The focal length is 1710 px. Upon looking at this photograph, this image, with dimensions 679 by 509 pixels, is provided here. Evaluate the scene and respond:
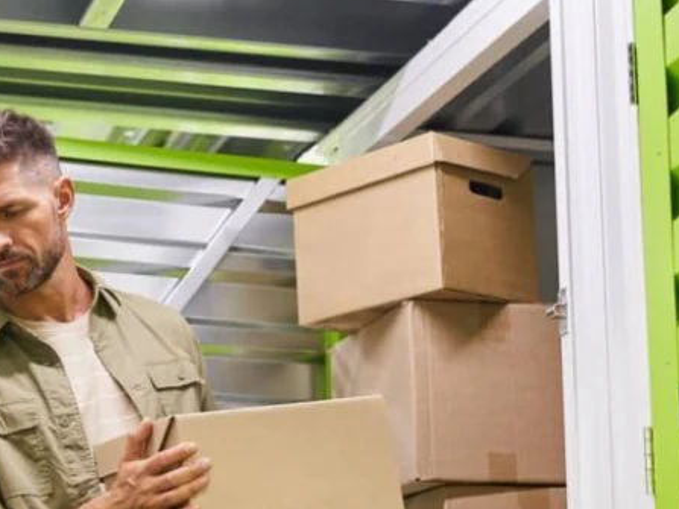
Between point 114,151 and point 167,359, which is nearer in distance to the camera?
point 167,359

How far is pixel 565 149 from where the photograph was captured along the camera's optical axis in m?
2.98

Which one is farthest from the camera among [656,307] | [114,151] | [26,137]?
[114,151]

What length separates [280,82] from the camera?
13.5 feet

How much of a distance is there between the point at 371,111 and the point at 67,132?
1210mm

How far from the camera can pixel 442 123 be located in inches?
166

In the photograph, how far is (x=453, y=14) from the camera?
13.3ft

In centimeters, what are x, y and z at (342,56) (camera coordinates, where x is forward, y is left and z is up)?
(400, -1, 46)

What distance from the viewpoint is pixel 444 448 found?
3437 mm

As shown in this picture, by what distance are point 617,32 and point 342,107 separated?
1.66 meters

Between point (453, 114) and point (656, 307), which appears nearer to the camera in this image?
point (656, 307)

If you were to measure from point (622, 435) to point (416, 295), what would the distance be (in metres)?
0.79

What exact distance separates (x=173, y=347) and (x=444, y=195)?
639mm

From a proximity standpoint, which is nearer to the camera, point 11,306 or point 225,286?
point 11,306

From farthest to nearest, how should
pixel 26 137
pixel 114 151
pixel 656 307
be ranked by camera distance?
1. pixel 114 151
2. pixel 26 137
3. pixel 656 307

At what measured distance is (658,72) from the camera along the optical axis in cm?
271

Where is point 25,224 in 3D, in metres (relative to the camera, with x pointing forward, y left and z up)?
(3.06, 0.57, 0.06)

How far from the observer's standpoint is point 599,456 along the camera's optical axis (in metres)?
2.82

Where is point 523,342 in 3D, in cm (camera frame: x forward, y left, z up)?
(358, -38, -18)

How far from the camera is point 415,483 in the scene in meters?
3.48

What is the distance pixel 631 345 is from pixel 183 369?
0.88 metres

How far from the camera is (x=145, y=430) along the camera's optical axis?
2.77 meters

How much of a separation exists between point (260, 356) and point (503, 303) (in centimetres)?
77
